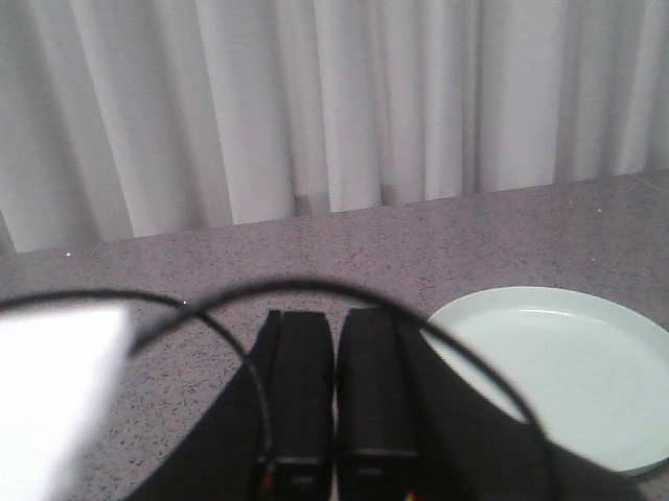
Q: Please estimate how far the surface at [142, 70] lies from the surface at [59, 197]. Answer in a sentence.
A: I'd say 21 cm.
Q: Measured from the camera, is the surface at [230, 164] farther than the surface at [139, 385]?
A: Yes
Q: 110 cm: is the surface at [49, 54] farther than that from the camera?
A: No
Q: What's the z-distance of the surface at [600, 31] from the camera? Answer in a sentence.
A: It's 65 cm away.
